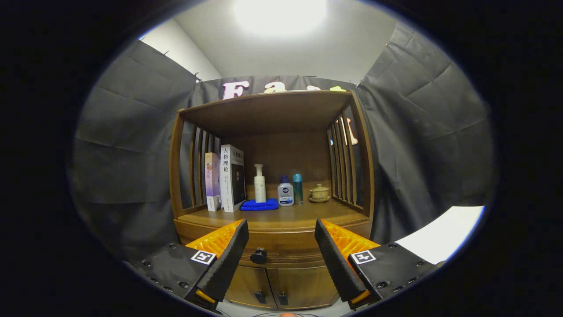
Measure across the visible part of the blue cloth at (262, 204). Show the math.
Physical size ≈ 13.1 cm
Opposite edges: (241, 206), (278, 203)
Size in the image = √((278 - 241)² + (206 - 203)²) = 37 px
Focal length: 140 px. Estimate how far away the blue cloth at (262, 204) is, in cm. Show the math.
Depth = focal length × physical size / size in the image = 140 × 13.1 / 37 = 49.6 cm
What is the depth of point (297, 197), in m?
0.549
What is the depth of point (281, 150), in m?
0.670
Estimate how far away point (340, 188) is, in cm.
52.5
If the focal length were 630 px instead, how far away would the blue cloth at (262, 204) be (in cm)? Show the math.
Depth = focal length × physical size / size in the image = 630 × 13.1 / 37 = 223.1 cm
